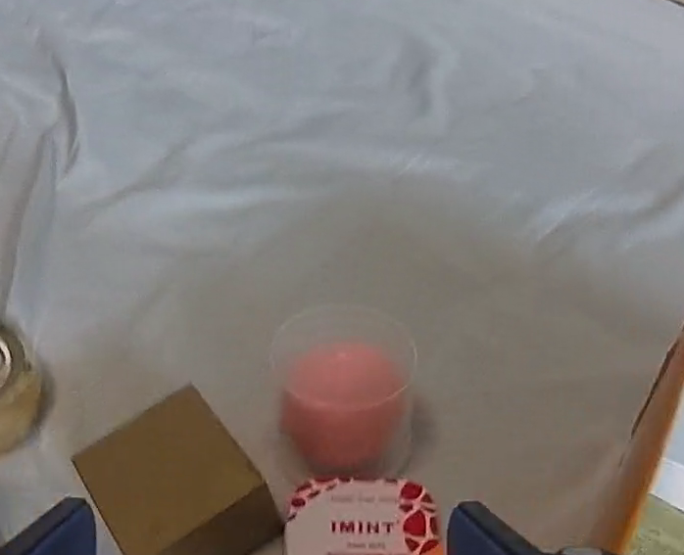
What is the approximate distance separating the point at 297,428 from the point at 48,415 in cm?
12.9

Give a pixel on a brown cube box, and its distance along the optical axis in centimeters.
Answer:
(174, 496), 26.2 centimeters

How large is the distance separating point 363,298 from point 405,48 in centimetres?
34.3

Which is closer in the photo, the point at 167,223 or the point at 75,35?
the point at 167,223

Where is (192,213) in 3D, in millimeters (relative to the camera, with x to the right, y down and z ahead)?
(-93, -41, 455)

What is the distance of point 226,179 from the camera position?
0.484 meters

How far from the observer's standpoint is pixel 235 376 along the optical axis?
0.356 metres

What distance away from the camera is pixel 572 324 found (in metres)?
0.390

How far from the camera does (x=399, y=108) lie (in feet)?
1.858

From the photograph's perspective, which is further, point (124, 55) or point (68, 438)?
point (124, 55)

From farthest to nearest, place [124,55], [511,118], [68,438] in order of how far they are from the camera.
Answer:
[124,55]
[511,118]
[68,438]

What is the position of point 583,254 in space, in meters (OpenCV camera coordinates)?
(0.149, -0.015, 0.436)

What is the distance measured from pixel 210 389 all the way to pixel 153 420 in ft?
0.216

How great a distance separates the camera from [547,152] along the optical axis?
525 mm

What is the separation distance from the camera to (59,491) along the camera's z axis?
29.9 cm

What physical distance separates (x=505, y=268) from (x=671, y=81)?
1.196 feet

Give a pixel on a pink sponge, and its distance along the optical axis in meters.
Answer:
(346,403), 0.282 meters

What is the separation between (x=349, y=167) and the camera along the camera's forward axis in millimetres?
499

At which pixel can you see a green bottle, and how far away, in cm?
(669, 540), 24.6 cm

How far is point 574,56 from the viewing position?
669mm
